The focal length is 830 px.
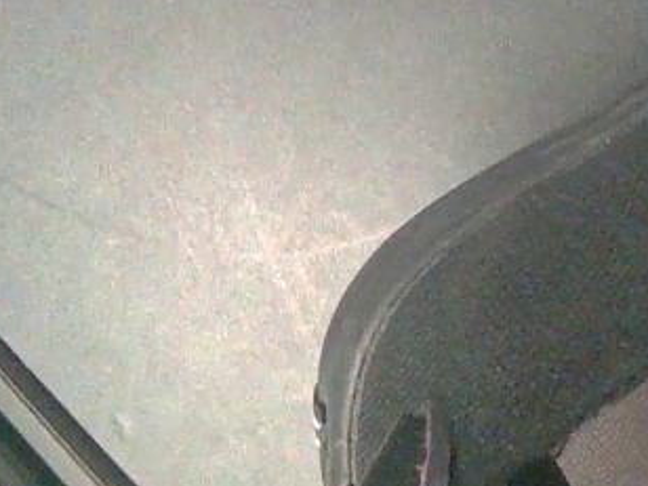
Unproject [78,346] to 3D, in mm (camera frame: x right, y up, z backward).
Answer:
(-67, -28, -243)

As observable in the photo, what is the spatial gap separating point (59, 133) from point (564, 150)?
14.1 cm

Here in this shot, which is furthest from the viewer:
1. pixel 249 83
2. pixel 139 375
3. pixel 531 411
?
pixel 139 375

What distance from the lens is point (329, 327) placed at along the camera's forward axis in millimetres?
211

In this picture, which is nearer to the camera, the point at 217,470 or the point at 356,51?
the point at 356,51

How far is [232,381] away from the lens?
227 mm

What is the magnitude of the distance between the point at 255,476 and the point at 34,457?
6.8cm

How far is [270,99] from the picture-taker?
0.213m

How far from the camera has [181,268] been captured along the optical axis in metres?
0.228

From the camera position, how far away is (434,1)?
0.194 meters

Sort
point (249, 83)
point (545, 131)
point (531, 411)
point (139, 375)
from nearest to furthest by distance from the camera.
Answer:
point (531, 411) → point (545, 131) → point (249, 83) → point (139, 375)

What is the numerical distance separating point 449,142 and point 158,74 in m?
0.082

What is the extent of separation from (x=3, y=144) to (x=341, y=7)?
10.8 centimetres

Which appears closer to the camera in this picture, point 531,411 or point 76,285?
point 531,411

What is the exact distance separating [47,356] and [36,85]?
0.076m

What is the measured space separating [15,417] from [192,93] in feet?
0.353

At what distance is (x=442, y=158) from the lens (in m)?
0.198

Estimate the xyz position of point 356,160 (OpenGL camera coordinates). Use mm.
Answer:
(8, 21, -206)

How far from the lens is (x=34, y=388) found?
0.821ft

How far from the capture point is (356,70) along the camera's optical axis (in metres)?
0.204

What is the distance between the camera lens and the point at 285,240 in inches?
8.51

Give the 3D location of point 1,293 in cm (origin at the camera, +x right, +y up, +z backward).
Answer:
(-9.1, -1.4, -25.2)

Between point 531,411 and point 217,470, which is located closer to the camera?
point 531,411
